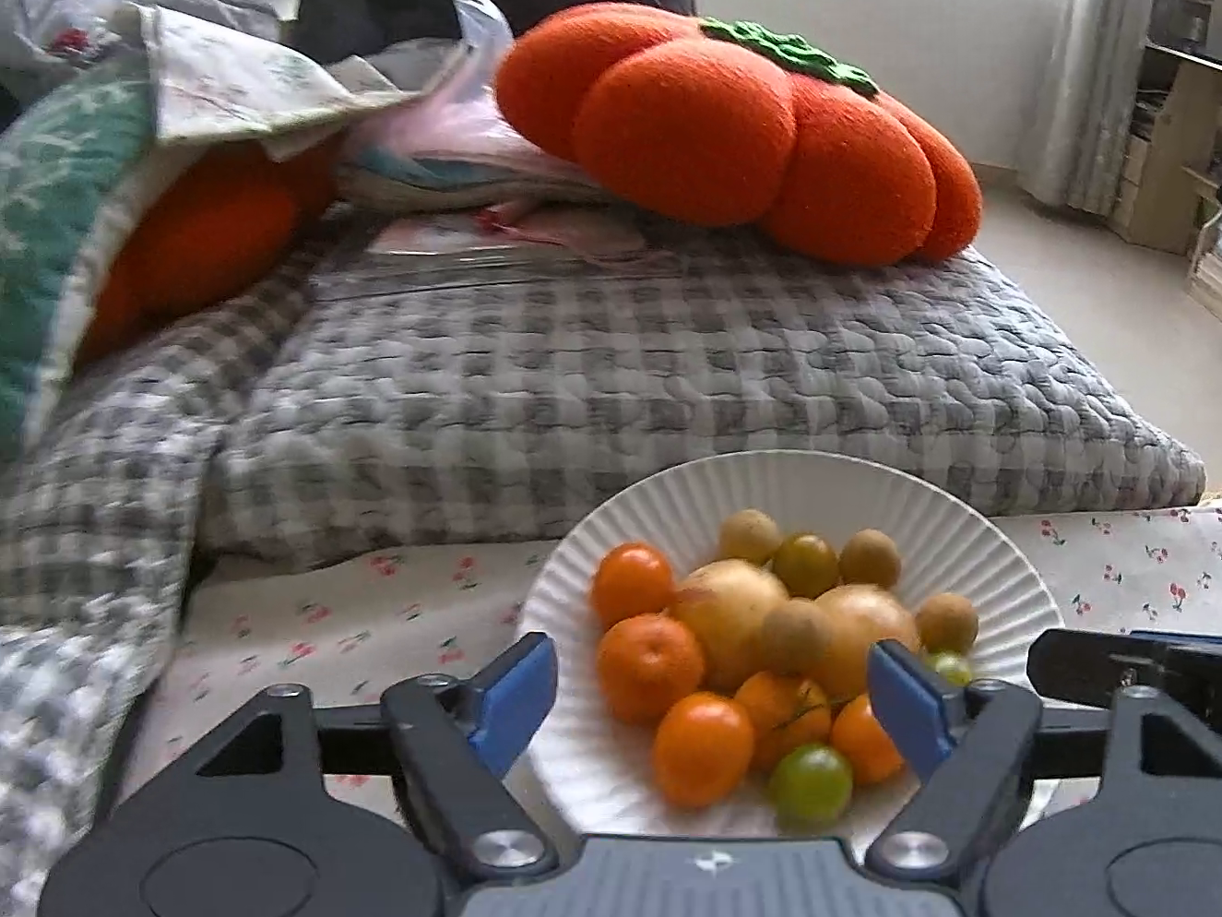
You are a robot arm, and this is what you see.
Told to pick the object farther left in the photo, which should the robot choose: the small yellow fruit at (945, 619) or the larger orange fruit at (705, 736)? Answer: the larger orange fruit
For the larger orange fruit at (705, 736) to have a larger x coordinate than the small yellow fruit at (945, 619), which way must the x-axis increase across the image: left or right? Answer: left
